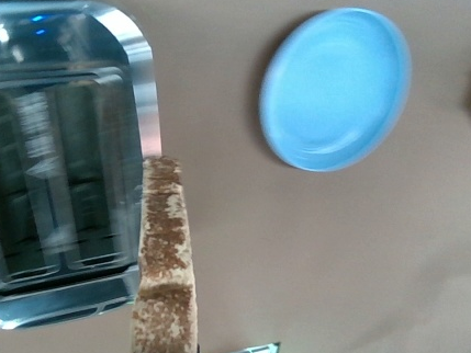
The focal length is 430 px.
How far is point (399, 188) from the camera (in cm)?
65.5
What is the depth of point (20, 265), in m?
0.313
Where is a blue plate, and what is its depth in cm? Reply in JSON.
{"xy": [335, 84], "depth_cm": 52.6}
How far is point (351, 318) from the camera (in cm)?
77.6
